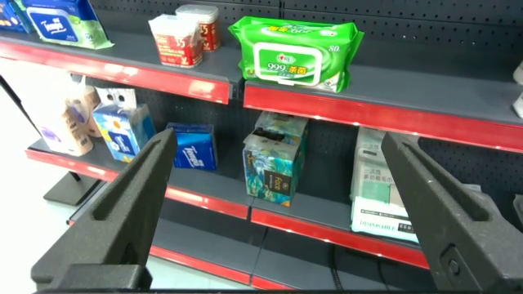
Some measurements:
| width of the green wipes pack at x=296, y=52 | 10.4cm |
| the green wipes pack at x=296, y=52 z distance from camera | 42.4cm |
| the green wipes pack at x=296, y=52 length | 18.4cm |
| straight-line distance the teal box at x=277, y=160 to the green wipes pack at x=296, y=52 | 27.9cm |
